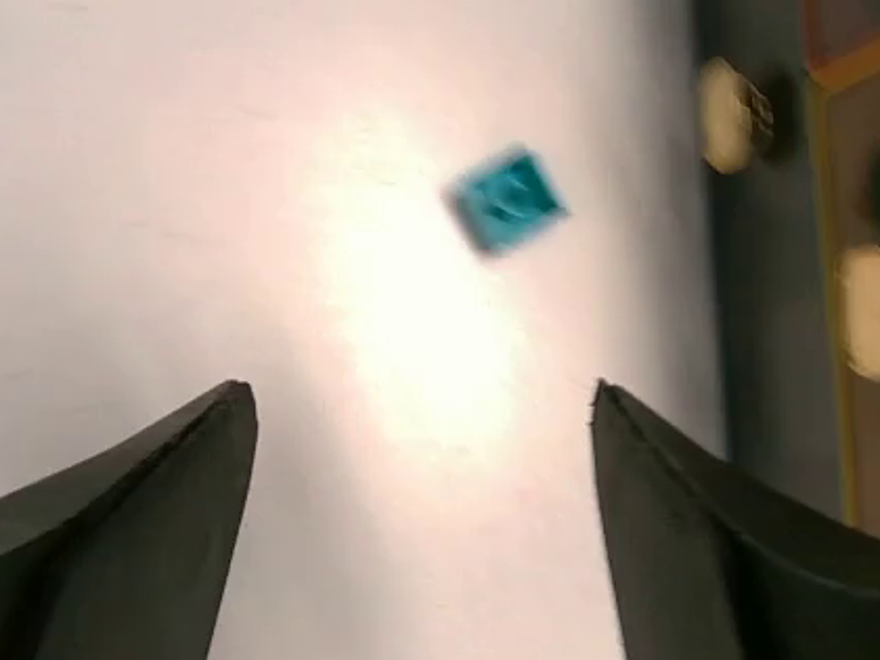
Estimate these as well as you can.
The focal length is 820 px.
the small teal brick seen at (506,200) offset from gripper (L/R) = 25 mm to the right.
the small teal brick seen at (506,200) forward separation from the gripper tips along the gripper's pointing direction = 163 mm.
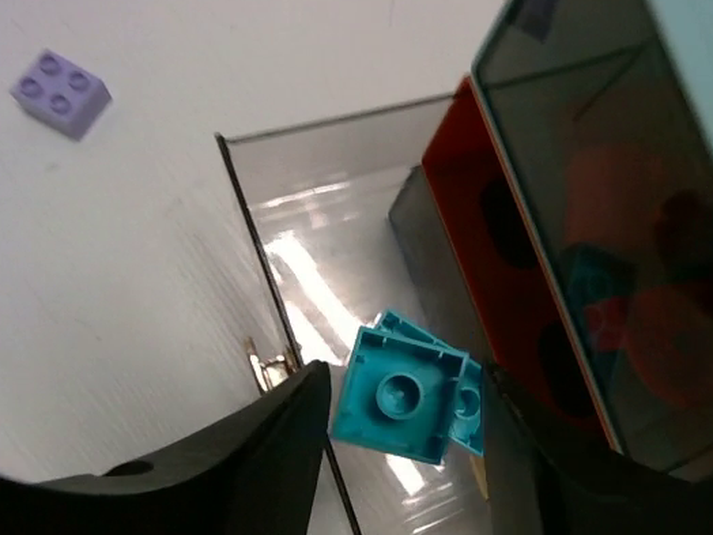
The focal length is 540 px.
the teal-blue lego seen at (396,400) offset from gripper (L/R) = 5 mm to the left.
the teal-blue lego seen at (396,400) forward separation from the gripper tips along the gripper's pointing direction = 16 mm.
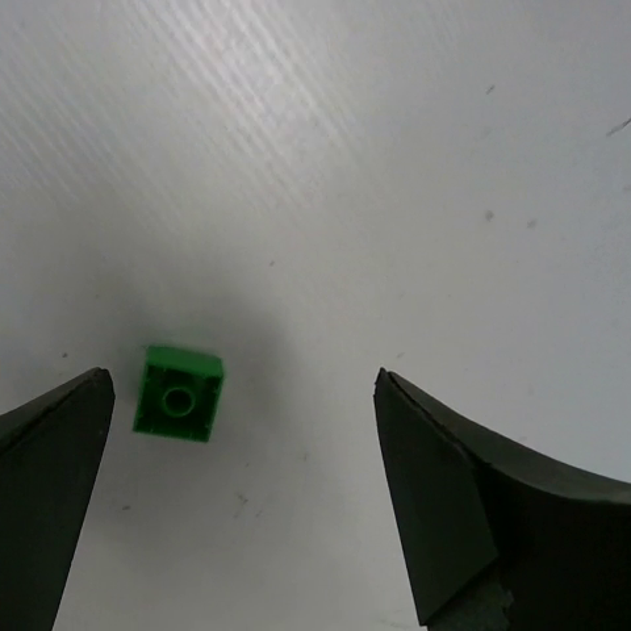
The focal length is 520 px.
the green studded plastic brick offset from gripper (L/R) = 28 mm to the left.
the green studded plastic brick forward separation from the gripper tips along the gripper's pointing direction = 32 mm.
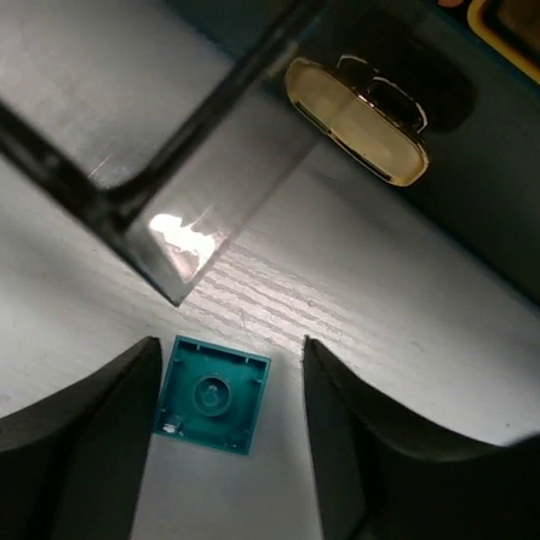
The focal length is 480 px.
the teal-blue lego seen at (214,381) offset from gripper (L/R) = 5 mm to the left.
